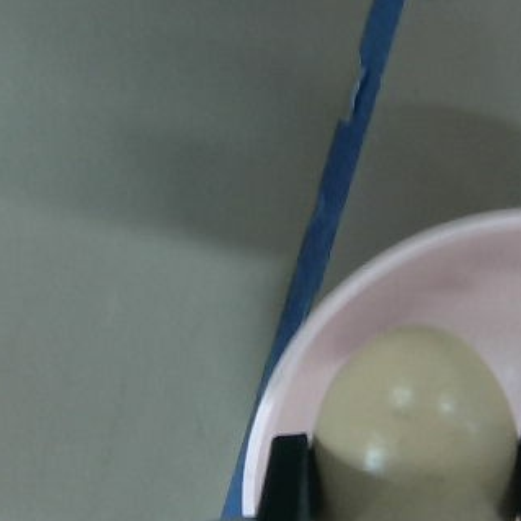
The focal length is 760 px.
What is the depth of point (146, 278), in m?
0.26
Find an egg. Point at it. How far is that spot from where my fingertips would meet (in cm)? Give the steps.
Where the fingertips would meet: at (412, 481), depth ≈ 16.0 cm
Egg: at (417, 431), depth ≈ 14.6 cm
Ahead = object depth − fingertip depth = 14.6 − 16.0 = -1.4 cm
Right of the fingertips ≈ 0.0 cm
Down from the fingertips ≈ -1.5 cm
Total distance = √(ahead² + right² + down²) = √((-1.4)² + 0.0² + (-1.5)²) = 2.1 cm
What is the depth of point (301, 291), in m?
0.26
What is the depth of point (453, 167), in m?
0.26
